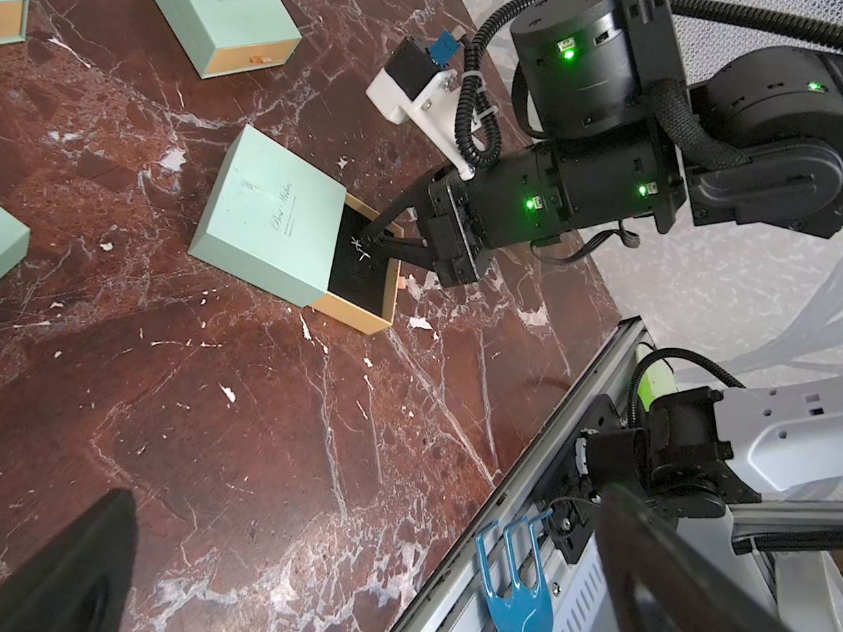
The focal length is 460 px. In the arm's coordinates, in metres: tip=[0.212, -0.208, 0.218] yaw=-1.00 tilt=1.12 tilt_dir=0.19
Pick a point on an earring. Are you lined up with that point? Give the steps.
Earring: at (360, 248)
Going straight down, the gripper lands at: (124, 525)
Gap right in the image: about 0.130 m
Gap up in the image: about 0.186 m
Image right, in the arm's axes = (cos(yaw), sin(yaw)) = (cos(-1.00), sin(-1.00)) = (0.540, -0.841)
Image up, in the arm's axes = (-sin(yaw), cos(yaw)) = (0.841, 0.540)
Move = gap right * image right + gap up * image up = 0.130 * (0.540, -0.841) + 0.186 * (0.841, 0.540) = (0.227, -0.009) m
New position = tip + move = (0.212, -0.208) + (0.227, -0.009) = (0.439, -0.217) m
Length of the move = sqrt(0.227^2 + (-0.009)^2) = 0.227 m
Lined up (within 0.02 m)? 0.227 >= 0.02, so no
